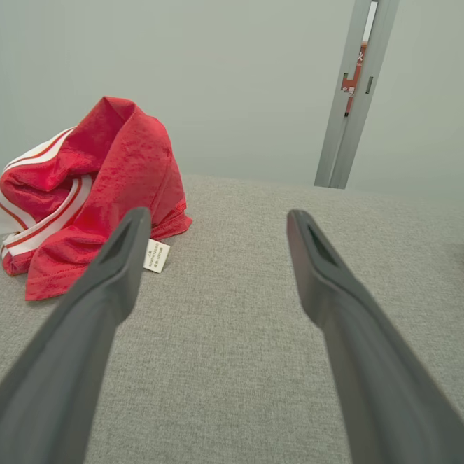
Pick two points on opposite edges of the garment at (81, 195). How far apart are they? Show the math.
Physical span ≈ 16.5 cm
Edge pixels: (7, 234), (172, 150)
Span in pixels = sqrt((172 - 7)^2 + (234 - 150)^2) = 185 px
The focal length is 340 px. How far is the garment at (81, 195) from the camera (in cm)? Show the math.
Depth = focal length * physical span / span in pixels = 340 * 16.5 / 185 = 30.3 cm
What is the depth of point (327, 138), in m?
0.771
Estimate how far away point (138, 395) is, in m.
0.213
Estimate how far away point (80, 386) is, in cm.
6.3
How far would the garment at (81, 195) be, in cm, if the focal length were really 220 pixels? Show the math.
Depth = focal length * physical span / span in pixels = 220 * 16.5 / 185 = 19.6 cm
